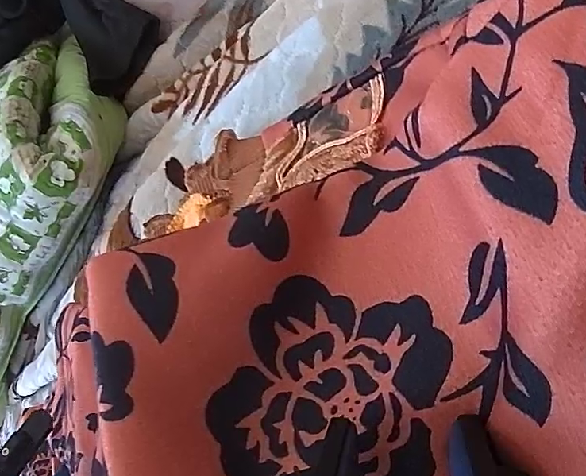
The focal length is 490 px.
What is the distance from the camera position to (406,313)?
0.404ft

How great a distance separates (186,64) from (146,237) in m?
0.186

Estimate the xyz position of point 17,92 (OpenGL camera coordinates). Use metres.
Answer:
(-0.286, 0.152, -0.425)

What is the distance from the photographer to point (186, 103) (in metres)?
0.383

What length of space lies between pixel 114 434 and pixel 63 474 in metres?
0.213

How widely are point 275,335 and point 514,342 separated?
74 mm

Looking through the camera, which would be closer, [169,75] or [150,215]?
[150,215]

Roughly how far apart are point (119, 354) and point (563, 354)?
12.2cm

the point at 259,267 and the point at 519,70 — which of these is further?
the point at 259,267

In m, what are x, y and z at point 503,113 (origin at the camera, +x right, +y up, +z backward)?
(0.053, 0.034, -0.117)

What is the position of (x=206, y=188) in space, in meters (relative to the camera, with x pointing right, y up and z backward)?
(-0.048, 0.027, -0.265)

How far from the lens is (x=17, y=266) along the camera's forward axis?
0.442 m

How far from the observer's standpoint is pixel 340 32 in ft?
0.772

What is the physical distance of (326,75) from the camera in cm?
23.3

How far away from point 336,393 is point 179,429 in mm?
47

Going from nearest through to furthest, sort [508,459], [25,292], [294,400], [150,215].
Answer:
[508,459] → [294,400] → [150,215] → [25,292]

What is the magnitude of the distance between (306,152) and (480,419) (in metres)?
0.138

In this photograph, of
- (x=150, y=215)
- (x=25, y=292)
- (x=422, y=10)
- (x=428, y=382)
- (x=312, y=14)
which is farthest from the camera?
(x=25, y=292)

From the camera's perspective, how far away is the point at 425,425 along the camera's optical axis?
107 millimetres

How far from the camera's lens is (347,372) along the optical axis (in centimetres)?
12.9

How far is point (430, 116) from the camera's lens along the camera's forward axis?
0.458 feet

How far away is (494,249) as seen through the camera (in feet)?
0.341

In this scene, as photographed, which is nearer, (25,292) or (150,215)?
(150,215)
